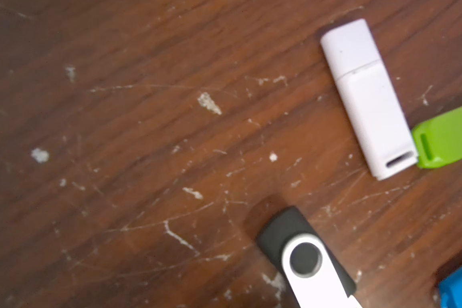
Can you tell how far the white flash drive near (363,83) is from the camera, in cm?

10.3 cm

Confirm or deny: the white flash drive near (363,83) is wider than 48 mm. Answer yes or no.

No

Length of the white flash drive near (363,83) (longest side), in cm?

5.7 cm

